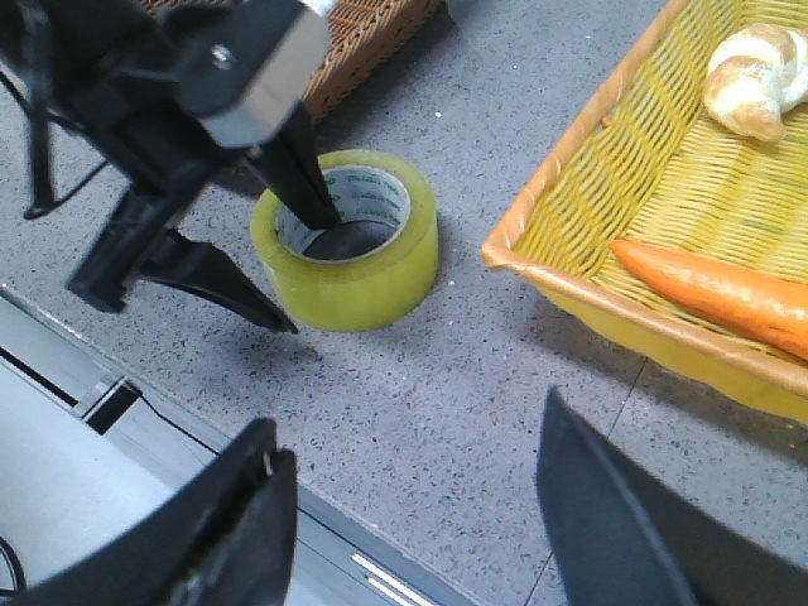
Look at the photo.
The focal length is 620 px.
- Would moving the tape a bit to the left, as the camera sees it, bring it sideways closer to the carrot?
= no
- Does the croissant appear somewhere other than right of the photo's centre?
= no
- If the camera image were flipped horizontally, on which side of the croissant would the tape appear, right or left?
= right
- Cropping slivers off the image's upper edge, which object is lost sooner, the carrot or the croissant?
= the croissant
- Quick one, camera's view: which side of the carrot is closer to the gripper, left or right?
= left
